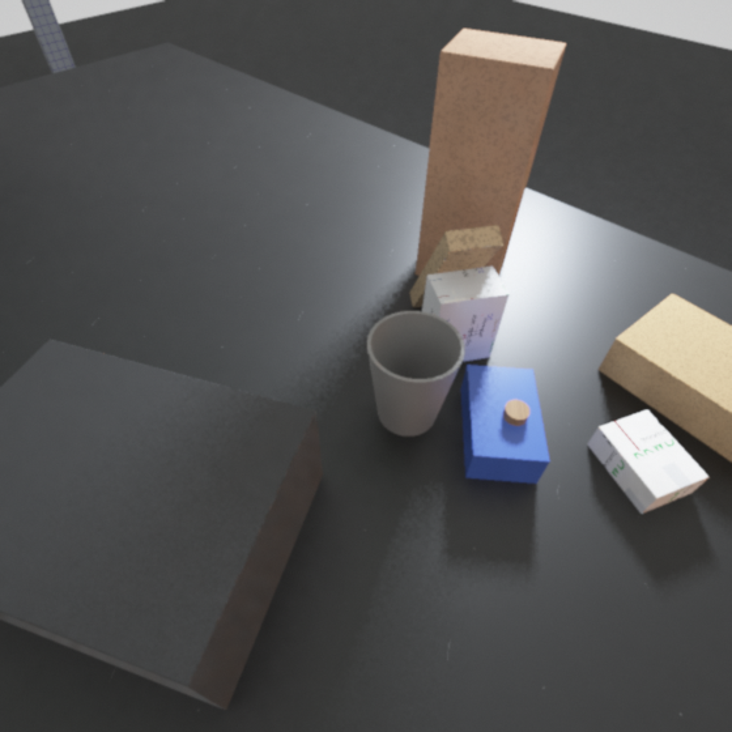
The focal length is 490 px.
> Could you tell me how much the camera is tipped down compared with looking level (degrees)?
49°.
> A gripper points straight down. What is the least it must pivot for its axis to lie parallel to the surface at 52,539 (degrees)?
90°.
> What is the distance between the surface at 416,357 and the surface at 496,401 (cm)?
8cm.
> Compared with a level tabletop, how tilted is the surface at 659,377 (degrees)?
89°.
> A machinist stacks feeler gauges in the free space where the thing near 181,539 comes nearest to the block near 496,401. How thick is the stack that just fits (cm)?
13cm.
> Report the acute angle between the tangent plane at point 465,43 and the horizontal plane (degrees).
0°.
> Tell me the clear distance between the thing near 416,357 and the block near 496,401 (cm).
2cm.
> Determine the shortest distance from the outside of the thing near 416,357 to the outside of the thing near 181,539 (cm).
6cm.
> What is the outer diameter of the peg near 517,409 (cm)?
2cm.
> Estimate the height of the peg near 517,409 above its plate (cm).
1cm.
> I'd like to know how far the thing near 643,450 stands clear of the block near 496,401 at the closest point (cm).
5cm.
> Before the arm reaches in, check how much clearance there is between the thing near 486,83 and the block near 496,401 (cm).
15cm.
